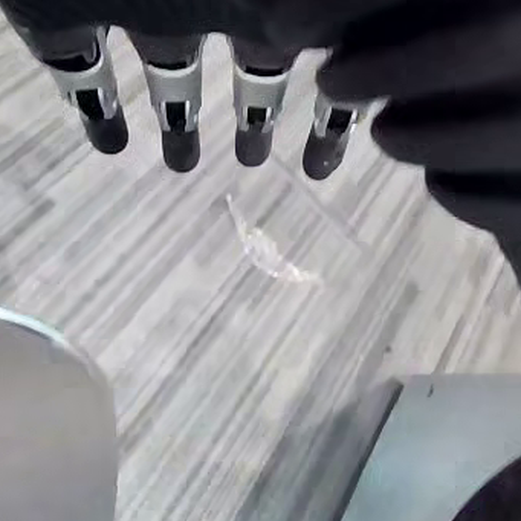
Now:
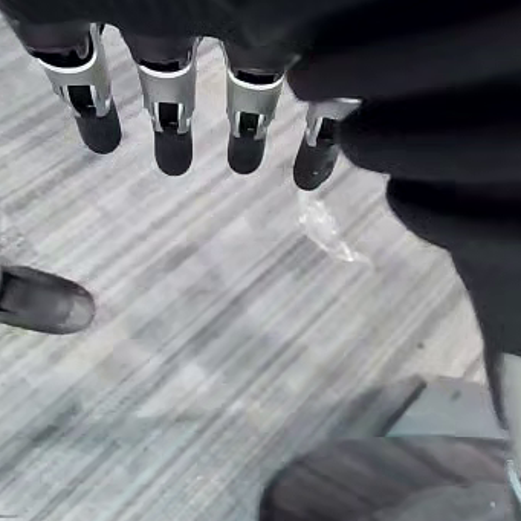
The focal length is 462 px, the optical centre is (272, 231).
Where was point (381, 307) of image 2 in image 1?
[342, 318]
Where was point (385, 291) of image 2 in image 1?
[343, 301]
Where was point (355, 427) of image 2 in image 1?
[340, 442]
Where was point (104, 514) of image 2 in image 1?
out of view
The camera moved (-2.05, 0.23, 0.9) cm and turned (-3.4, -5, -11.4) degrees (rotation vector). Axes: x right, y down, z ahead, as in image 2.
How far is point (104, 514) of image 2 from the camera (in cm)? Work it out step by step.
Same point in image 1: out of view, so can't triangulate
Depth by eye ≈ 52.8 cm
